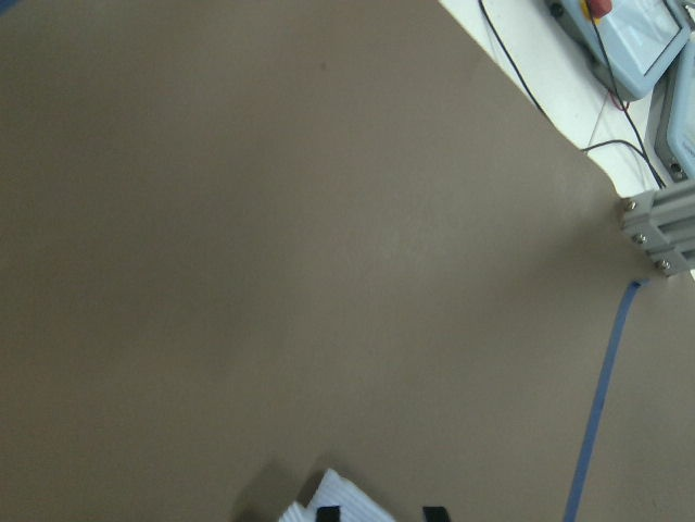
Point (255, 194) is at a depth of 0.25 meters.
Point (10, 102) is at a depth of 0.21 meters.
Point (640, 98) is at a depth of 0.62 meters.
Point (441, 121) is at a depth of 0.33 meters.
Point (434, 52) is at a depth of 0.34 meters.
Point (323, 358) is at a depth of 0.25 meters.
